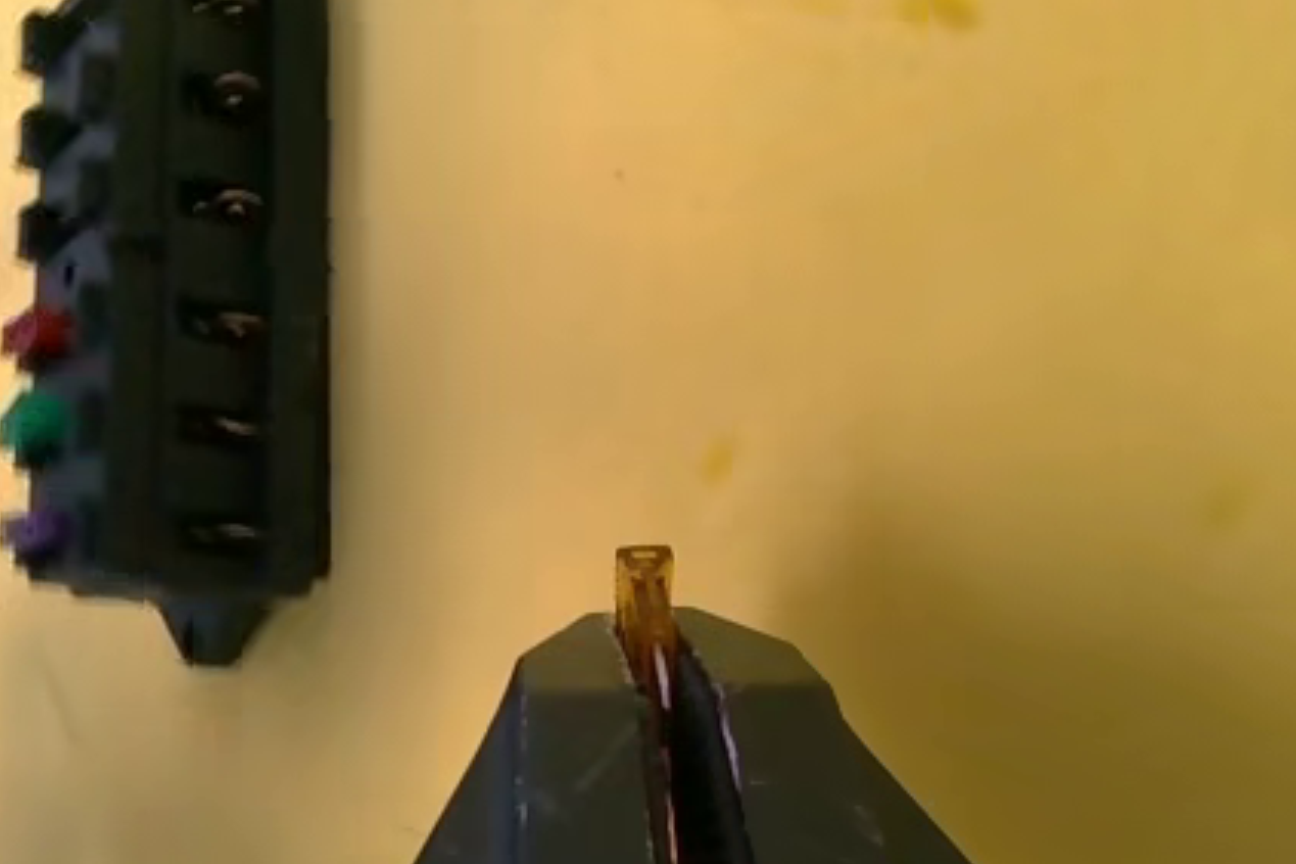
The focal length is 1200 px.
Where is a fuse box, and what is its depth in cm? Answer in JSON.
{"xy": [173, 289], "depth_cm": 16.2}
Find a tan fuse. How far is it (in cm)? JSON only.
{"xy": [638, 580], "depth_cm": 10.0}
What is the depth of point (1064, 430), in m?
0.087
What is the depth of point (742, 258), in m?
0.111
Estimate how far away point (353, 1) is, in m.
0.172
